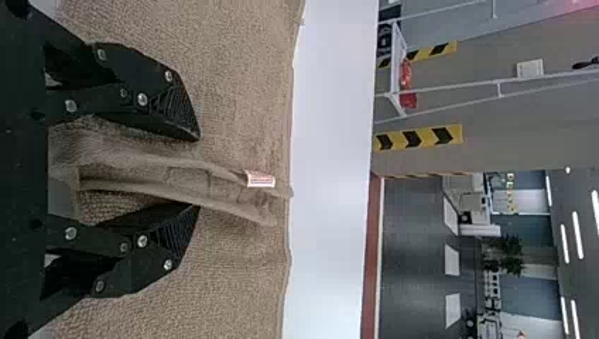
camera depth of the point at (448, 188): 6.053 metres
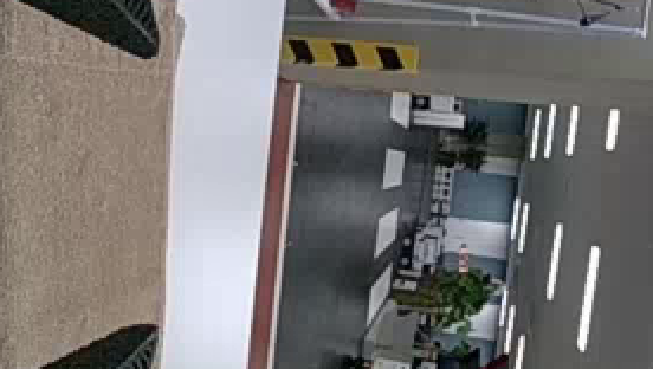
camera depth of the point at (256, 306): 3.018 metres
